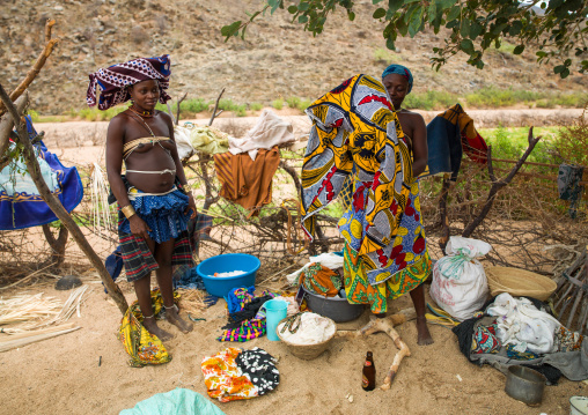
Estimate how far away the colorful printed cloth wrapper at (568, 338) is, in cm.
244.3
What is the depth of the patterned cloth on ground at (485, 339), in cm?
250.8
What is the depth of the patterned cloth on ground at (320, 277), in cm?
295.6
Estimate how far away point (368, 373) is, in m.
2.311
